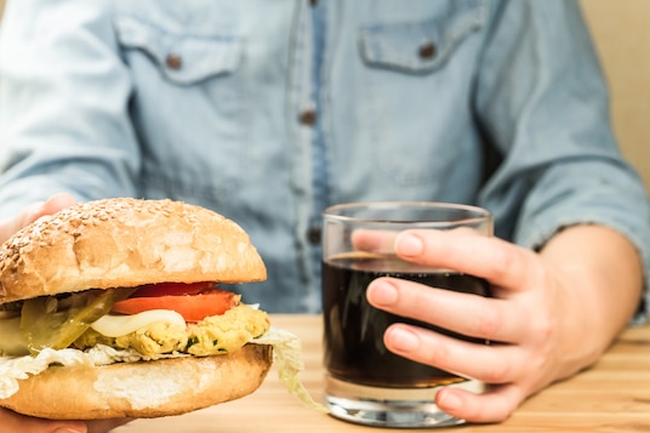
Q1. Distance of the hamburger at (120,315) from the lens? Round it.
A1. Depth: 61 cm.

